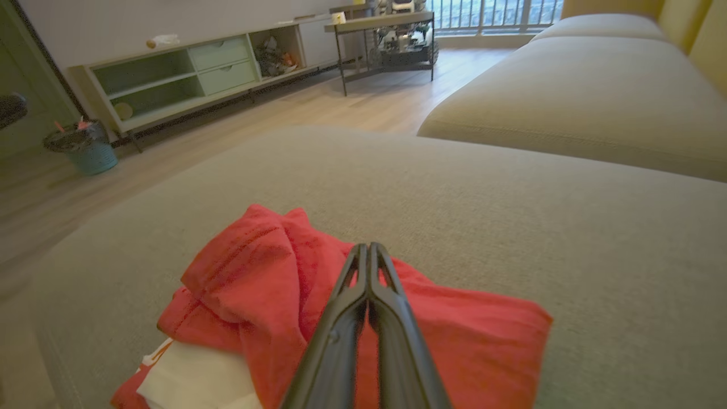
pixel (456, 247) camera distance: 0.22 metres.
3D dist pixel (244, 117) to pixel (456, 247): 2.20 metres.
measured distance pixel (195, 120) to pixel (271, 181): 2.32 metres.
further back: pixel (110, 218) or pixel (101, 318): Pixel (110, 218).
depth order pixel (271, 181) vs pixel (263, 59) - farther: Pixel (263, 59).
